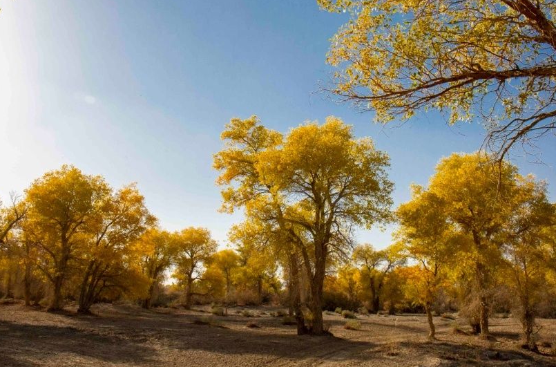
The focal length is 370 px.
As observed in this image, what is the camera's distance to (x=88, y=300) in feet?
97.2

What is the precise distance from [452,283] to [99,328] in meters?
18.8

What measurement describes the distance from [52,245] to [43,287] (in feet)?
33.8

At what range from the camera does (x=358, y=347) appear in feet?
52.3

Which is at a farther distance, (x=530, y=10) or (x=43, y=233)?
(x=43, y=233)

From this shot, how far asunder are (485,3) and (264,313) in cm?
4193

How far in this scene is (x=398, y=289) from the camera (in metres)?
49.7

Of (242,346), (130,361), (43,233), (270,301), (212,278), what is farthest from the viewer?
(270,301)

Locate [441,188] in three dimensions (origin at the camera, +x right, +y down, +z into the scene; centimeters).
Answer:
(896, 27, 1984)

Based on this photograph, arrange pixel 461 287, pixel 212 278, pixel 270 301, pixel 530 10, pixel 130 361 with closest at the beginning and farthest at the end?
pixel 530 10 < pixel 130 361 < pixel 461 287 < pixel 212 278 < pixel 270 301

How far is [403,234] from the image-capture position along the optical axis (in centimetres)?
1897

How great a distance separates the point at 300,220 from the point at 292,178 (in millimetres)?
2319

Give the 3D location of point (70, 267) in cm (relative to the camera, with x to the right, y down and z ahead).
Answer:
(-1580, 643, 2943)

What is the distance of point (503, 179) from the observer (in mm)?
17425

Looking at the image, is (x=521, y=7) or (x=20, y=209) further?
(x=20, y=209)

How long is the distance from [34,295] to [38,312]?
34.2ft

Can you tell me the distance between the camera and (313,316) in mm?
19028

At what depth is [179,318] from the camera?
105ft

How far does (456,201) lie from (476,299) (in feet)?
16.4

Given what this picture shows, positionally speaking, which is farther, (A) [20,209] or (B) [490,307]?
(A) [20,209]

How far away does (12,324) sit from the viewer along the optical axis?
19.7 metres

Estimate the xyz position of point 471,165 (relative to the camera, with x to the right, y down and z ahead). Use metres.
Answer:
(10.42, -0.96, 19.45)

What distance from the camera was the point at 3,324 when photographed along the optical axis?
19615 millimetres
